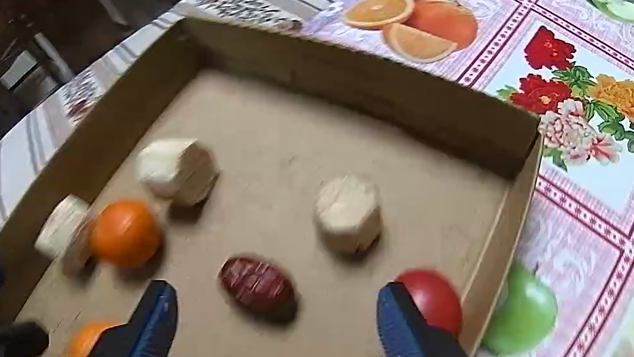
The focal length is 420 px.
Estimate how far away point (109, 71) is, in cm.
61.4
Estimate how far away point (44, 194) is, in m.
0.201
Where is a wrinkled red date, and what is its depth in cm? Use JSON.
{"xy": [257, 285], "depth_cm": 15.9}
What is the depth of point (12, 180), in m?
0.504
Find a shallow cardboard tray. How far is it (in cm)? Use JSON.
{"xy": [291, 113], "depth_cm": 22.0}
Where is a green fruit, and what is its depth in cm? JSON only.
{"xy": [526, 313], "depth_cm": 14.5}
